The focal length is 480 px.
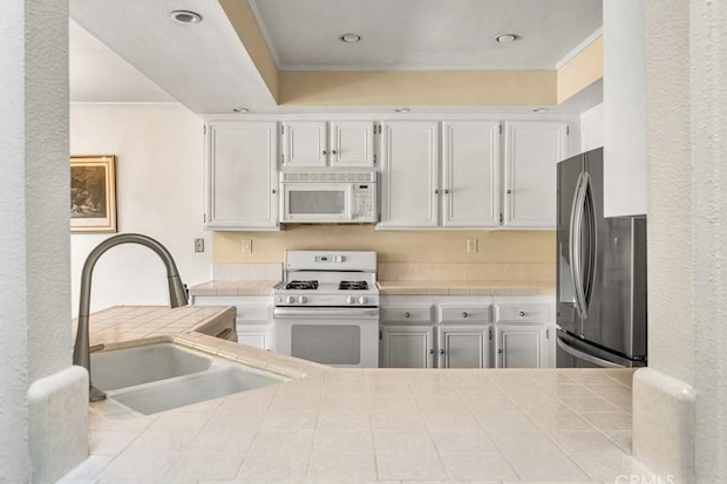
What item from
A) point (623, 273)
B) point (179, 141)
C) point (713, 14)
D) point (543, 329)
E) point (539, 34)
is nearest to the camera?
point (713, 14)

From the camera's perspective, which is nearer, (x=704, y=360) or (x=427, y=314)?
(x=704, y=360)

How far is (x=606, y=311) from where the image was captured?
2.29 metres

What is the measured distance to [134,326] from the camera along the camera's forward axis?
5.60 ft

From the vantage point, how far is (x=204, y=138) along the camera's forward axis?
138 inches

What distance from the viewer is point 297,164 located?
11.5 ft

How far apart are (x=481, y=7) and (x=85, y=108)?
10.6 ft

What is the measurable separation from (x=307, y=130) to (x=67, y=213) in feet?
9.74

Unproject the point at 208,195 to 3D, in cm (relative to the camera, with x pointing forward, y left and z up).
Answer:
(351, 114, 34)

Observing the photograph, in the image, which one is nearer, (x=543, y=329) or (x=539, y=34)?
(x=539, y=34)

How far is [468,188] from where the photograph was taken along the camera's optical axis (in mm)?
3535

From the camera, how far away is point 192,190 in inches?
158

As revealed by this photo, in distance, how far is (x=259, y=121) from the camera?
3500 millimetres

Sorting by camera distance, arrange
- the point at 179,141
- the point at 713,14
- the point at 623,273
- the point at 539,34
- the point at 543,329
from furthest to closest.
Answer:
the point at 179,141
the point at 543,329
the point at 539,34
the point at 623,273
the point at 713,14

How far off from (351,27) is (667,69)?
2380 millimetres

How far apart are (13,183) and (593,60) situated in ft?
10.1

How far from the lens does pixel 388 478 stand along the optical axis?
621mm

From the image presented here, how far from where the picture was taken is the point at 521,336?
3.32 m

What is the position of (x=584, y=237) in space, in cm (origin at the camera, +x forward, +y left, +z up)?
(247, -113, 2)

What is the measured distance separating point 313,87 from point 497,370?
276 cm

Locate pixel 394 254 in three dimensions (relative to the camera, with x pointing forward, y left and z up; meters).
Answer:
(3.89, -0.25, -0.10)

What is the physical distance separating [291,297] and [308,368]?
208 centimetres

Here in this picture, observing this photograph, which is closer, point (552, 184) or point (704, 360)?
point (704, 360)
